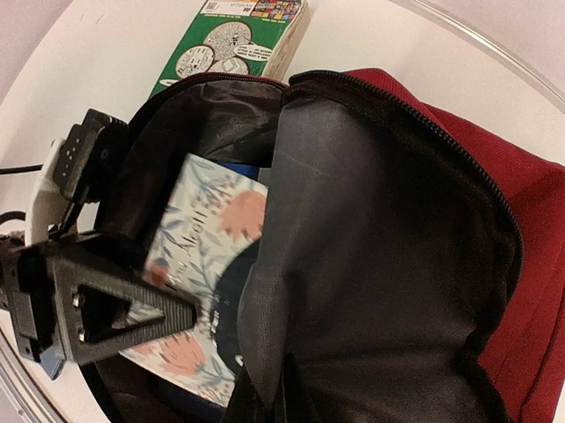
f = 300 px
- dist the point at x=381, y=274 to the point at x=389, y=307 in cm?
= 2.1
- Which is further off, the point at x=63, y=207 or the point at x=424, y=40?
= point at x=424, y=40
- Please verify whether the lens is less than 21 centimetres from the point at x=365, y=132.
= Yes.
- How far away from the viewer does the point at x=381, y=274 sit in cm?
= 16.1
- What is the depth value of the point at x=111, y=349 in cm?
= 13.8
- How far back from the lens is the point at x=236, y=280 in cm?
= 15.7
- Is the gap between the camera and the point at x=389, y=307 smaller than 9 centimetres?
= No.
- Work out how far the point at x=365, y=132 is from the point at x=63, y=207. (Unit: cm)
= 17.5
